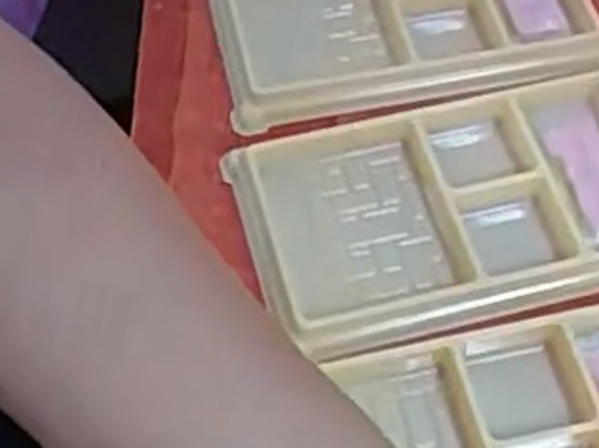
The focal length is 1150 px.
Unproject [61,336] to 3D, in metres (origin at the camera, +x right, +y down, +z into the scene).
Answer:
(-0.050, 0.023, 0.244)

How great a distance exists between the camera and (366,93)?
0.39m

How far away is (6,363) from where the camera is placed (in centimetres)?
25.8

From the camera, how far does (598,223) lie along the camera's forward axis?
0.37m

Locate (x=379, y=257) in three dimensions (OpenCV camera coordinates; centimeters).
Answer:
(2.5, 1.0, 36.9)

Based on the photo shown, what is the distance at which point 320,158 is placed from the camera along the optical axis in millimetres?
384

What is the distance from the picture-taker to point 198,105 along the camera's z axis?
39.7 cm

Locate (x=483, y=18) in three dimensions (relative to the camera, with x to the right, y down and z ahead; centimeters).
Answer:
(6.6, -7.5, 41.1)

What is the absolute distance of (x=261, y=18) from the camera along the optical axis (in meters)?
0.41

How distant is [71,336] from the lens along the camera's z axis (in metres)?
0.24

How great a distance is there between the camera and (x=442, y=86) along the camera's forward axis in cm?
39.3

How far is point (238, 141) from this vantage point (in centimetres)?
38.7
